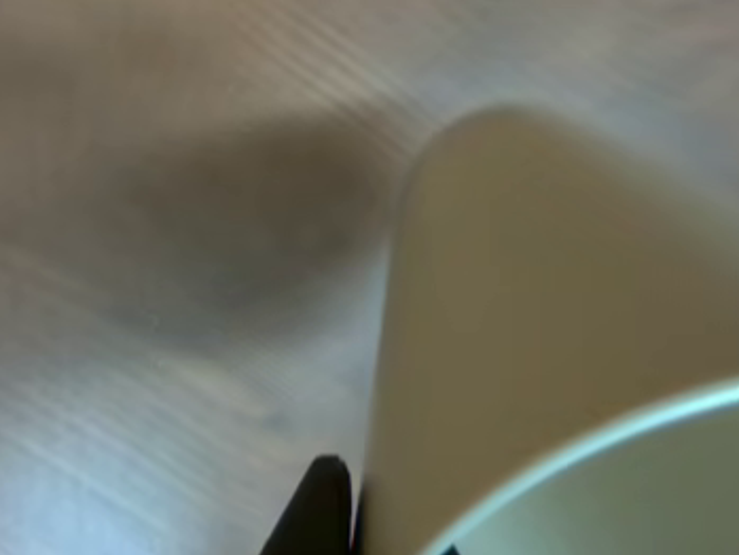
Question: Taking depth into account, what's the distance between the spot at column 83, row 344 and the spot at column 134, row 130?
A. 6 inches
B. 4 inches
Answer: B

Question: How far back from the lens is the spot at column 272, row 418?
A. 44 inches
B. 13 inches
C. 24 inches
Answer: B

Question: For this image, determine the depth of the spot at column 339, row 238.
A. 13 inches
B. 8 inches
C. 20 inches
Answer: A

Question: How far back from the lens is the spot at column 274, row 365?
A. 6 inches
B. 13 inches
C. 1 inch
D. 3 inches
Answer: B

Question: So how far away from us is the spot at column 509, row 104 in this picture?
A. 23 inches
B. 44 inches
C. 12 inches
D. 82 inches
Answer: C

